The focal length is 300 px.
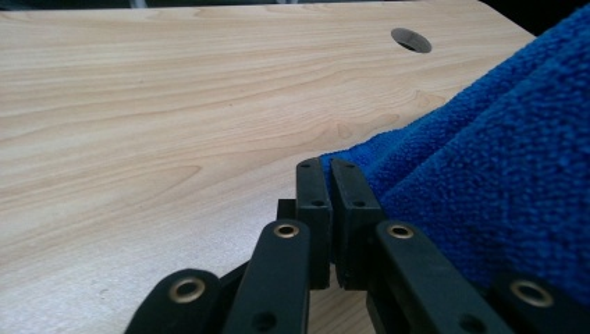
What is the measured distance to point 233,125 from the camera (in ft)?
0.657

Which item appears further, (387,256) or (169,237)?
(169,237)

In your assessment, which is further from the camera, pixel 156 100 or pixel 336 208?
pixel 156 100

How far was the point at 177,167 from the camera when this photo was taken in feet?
0.561

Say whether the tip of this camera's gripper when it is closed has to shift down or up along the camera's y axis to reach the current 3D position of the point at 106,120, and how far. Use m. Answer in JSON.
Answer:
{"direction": "up", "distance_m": 0.036}

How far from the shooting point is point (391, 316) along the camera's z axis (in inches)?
2.60

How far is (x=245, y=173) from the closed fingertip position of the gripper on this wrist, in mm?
77

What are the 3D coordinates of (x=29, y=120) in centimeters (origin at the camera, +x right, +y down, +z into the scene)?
(-14.8, -2.6, 16.7)

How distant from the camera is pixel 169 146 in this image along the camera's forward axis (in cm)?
17.8

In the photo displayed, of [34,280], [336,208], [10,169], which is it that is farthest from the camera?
[10,169]

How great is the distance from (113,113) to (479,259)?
20.0 cm

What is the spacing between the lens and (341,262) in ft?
0.274

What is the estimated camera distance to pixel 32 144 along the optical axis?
159 millimetres

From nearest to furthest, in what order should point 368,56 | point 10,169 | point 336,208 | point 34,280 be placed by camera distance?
1. point 336,208
2. point 34,280
3. point 10,169
4. point 368,56

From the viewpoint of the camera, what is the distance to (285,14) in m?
0.308

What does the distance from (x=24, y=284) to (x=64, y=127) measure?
8.8cm

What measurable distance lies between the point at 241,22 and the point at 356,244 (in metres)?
0.261

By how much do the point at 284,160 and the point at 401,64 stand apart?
0.186m

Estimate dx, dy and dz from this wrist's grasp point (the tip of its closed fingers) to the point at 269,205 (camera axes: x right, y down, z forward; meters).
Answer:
(-0.024, 0.014, 0.056)

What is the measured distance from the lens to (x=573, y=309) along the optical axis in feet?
0.176

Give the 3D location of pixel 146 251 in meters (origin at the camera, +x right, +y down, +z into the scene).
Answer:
(-0.069, 0.039, 0.141)

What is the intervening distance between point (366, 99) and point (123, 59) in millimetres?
188

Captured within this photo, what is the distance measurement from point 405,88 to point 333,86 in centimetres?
7.4

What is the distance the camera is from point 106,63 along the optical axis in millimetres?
208

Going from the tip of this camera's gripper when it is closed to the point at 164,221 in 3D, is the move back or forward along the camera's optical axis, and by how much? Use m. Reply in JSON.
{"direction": "forward", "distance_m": 0.037}

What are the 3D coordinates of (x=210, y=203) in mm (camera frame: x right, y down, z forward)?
(-45, 20, 163)

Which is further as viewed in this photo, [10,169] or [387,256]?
[10,169]
